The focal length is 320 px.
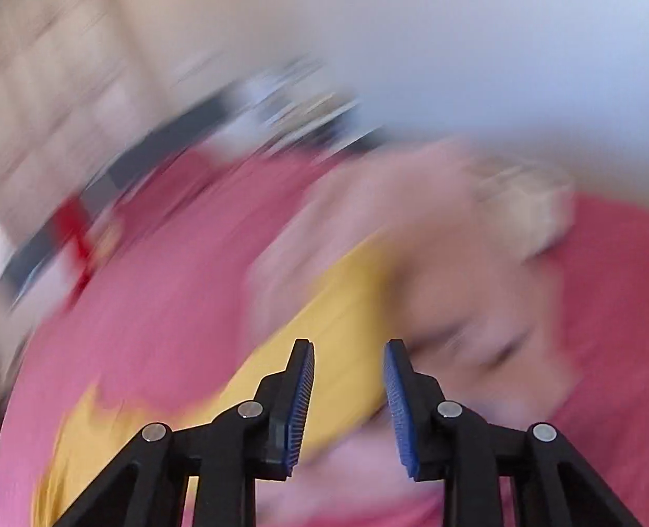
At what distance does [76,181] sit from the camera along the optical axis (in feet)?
4.53

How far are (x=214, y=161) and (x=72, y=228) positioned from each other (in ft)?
2.98

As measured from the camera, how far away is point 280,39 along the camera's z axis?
177.8 cm

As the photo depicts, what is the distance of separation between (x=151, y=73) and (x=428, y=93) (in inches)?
63.01

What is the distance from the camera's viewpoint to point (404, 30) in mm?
1167

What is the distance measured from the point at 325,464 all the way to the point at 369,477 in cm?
3.4

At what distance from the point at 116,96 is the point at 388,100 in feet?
5.17

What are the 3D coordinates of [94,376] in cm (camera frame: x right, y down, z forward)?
(-47.7, 22.9, 50.3)

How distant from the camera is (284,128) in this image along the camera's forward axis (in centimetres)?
179.1

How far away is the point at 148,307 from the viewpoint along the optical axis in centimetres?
62.0

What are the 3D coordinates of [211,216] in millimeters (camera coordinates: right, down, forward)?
(-342, -140, 913)

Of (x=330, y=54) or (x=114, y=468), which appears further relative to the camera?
(x=330, y=54)

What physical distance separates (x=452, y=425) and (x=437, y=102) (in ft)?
5.23

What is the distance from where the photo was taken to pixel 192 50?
1.54 m

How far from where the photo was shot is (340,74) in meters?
1.75

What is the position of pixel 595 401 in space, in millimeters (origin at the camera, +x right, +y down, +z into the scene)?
(189, 99, 150)

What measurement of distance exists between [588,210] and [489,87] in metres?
1.08

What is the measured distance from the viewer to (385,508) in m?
0.17

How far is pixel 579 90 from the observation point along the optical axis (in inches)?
28.07

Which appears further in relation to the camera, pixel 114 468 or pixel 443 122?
pixel 443 122

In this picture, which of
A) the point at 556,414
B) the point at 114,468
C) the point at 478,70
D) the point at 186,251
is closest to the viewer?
the point at 114,468

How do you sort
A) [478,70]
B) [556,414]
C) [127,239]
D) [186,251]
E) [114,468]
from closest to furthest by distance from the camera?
[114,468]
[556,414]
[186,251]
[478,70]
[127,239]
